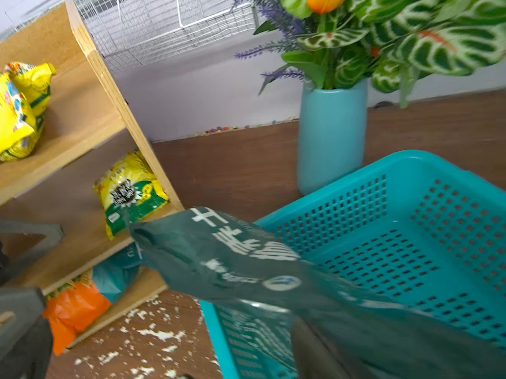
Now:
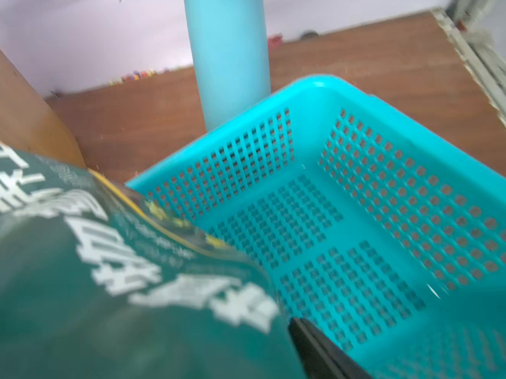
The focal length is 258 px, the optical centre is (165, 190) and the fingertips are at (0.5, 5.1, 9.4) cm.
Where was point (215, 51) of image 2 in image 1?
[323, 132]
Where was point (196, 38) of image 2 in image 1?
[308, 122]
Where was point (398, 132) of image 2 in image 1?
[496, 203]
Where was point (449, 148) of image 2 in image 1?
out of view
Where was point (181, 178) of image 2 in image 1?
[292, 224]
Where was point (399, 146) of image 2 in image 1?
[496, 213]
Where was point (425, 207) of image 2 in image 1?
out of view
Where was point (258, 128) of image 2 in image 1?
[359, 188]
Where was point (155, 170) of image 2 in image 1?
[271, 217]
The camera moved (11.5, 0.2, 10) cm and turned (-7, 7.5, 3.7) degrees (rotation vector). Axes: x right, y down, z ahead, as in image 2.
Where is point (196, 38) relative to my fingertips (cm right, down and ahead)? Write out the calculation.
In image 1: (308, 122)
Lens distortion: small
Corrected for the turn = (308, 122) rotated by (7, -7.5, -3.7) degrees = (266, 84)
Shift in x = 266 - 196 = 70 px
Pixels from centre = 266 - 165 = 101 px
Depth = (focal length * move right - pixels from centre * move ahead) / shift = (258 * 11.5 - 101 * 10) / 70 = (2967 - 1010) / 70 = 1957 / 70 = 28.0 cm
Right of the camera: about 3.4 cm
Down from the camera: about -15.5 cm
Offset = (right, down, depth) - fingertips = (3.4, -15.5, 28.0) - (0.5, 5.1, 9.4) = (2.9, -20.6, 18.6) cm
Between the fingers? no
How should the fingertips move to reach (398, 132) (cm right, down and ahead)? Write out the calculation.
In image 1: (496, 203)
Lens distortion: small, but non-square pixels can throw off triangulation
Estimated depth: about 21.7 cm
Right of the camera: about 19.7 cm
Down from the camera: about -4.5 cm
Offset = (right, down, depth) - fingertips = (19.7, -4.5, 21.7) - (0.5, 5.1, 9.4) = (19.2, -9.6, 12.3) cm
Between the fingers? no
